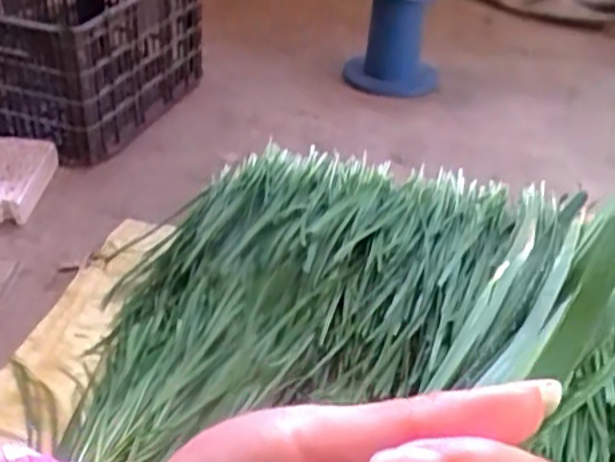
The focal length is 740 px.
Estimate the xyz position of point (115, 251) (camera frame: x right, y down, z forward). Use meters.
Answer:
(-0.329, 0.035, 1.272)

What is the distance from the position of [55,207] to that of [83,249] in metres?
0.133

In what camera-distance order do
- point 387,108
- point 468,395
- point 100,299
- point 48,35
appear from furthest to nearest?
point 387,108, point 48,35, point 100,299, point 468,395

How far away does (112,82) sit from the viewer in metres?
1.492

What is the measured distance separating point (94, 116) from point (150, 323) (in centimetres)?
56.7

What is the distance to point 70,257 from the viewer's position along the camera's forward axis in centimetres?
127.1

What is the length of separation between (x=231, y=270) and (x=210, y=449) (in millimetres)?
877

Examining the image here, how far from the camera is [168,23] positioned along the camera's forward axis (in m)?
1.643

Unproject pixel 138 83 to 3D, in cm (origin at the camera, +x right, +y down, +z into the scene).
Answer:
(-36.1, -31.4, 157.0)

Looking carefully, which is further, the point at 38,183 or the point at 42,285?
the point at 38,183

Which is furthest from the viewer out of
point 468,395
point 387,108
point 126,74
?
point 387,108

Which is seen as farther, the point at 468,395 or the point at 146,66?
the point at 146,66

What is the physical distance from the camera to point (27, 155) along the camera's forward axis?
1429 millimetres

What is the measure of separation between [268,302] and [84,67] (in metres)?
0.637

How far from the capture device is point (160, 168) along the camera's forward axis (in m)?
1.598

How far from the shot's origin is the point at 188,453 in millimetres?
167

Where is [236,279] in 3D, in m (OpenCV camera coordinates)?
(-0.096, 0.066, 1.016)

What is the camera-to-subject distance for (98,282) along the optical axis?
3.856 ft

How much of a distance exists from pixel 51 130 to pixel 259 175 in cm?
49.5

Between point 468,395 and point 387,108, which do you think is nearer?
point 468,395

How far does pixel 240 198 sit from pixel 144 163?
499 millimetres

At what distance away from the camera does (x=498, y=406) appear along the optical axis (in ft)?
0.460

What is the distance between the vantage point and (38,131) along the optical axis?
1467 millimetres
